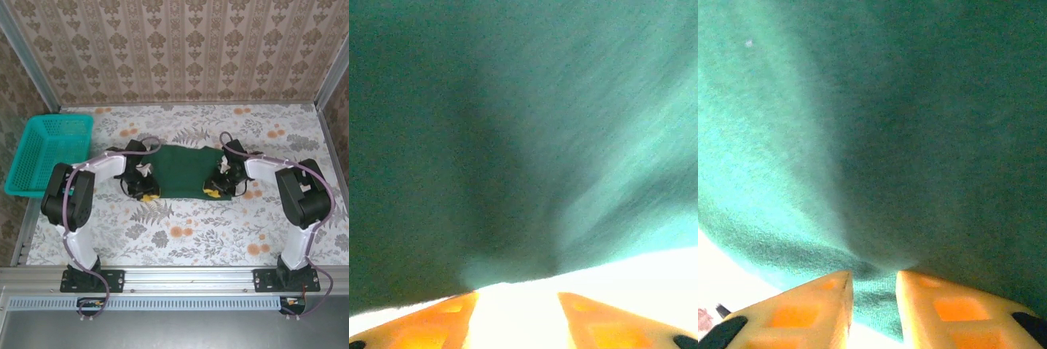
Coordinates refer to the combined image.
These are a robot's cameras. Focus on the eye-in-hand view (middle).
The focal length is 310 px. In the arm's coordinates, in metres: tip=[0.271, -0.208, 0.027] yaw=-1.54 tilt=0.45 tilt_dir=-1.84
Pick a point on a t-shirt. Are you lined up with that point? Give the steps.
T-shirt: at (494, 143)
Going straight down, the gripper lands at: (509, 287)
Error right in the image ≈ 0.000 m
Error up in the image ≈ 0.049 m
Image right, in the arm's axes = (cos(yaw), sin(yaw)) = (cos(-1.54), sin(-1.54)) = (0.031, -1.000)
Image up, in the arm's axes = (-sin(yaw), cos(yaw)) = (1.000, 0.031)
Move = error right · image right + error up · image up = 0.000 · (0.031, -1.000) + 0.049 · (1.000, 0.031) = (0.049, 0.002) m
New position = tip + move = (0.271, -0.208) + (0.049, 0.002) = (0.320, -0.206) m
Distance to move = √(0.049² + 0.002²) = 0.049 m
Lined up (within 0.02 m)? 0.049 ≥ 0.02, so no
